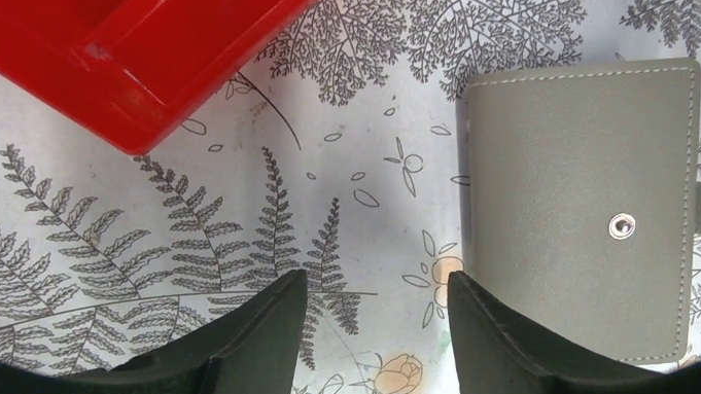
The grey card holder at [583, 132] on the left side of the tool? No.
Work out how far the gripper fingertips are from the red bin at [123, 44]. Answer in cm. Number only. 9.6
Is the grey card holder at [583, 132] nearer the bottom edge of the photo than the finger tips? No.
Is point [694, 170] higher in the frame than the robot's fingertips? Yes.
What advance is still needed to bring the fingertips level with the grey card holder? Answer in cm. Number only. 3.4
